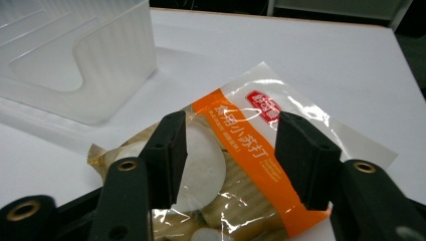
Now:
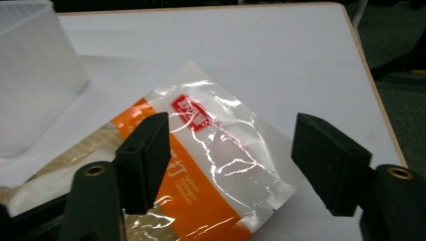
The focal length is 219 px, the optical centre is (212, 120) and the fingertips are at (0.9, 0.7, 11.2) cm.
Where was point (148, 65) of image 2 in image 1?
[210, 62]
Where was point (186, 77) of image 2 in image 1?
[258, 76]
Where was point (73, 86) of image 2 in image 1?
[145, 72]
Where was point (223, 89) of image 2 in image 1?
[294, 90]
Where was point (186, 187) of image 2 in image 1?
[270, 167]
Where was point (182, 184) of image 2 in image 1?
[266, 165]
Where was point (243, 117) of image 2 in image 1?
[317, 116]
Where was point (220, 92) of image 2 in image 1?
[291, 92]
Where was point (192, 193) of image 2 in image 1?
[276, 173]
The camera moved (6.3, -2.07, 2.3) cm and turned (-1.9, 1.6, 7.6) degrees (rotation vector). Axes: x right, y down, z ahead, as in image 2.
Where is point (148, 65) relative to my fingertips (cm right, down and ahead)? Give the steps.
In image 1: (210, 62)
Lens distortion: small
With the camera's turn undone = (210, 62) rotated by (1.9, -1.6, -7.6) degrees = (196, 55)
Parallax in x = 196 - 148 = 48 px
Pixels from centre = 196 - 212 = -16 px
Depth = (focal length × move right - pixels from centre × move ahead) / parallax = (219 × 6.3 - (-16) × 2.3) / 48 = (1379.7 - (-36.8)) / 48 = 1416.5 / 48 = 29.5 cm
Right of the camera = (x - centre x) × depth / focal length = (148 - 212) × 29.5 / 219 = -8.6 cm
Down from the camera = (y - centre y) × depth / focal length = (65 - 120) × 29.5 / 219 = -7.4 cm
Offset = (right, down, depth) - fingertips = (-8.6, -7.4, 29.5) - (0.9, 0.7, 11.2) = (-9.5, -8.1, 18.3) cm
Would the fingertips close on that exact spot? no
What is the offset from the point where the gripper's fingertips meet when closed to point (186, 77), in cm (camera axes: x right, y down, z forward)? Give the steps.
In image 1: (258, 76)
Lens distortion: small
With the camera's turn undone = (258, 76) rotated by (1.9, -1.6, -7.6) degrees = (245, 63)
Parallax in x = 245 - 186 = 59 px
Pixels from centre = 245 - 212 = 33 px
Depth = (focal length × move right - pixels from centre × move ahead) / parallax = (219 × 6.3 - 33 × 2.3) / 59 = (1379.7 - 75.9) / 59 = 1303.8 / 59 = 22.1 cm
Right of the camera = (x - centre x) × depth / focal length = (186 - 212) × 22.1 / 219 = -2.6 cm
Down from the camera = (y - centre y) × depth / focal length = (77 - 120) × 22.1 / 219 = -4.3 cm
Offset = (right, down, depth) - fingertips = (-2.6, -4.3, 22.1) - (0.9, 0.7, 11.2) = (-3.5, -5.0, 10.9) cm
Would the fingertips close on that exact spot? no
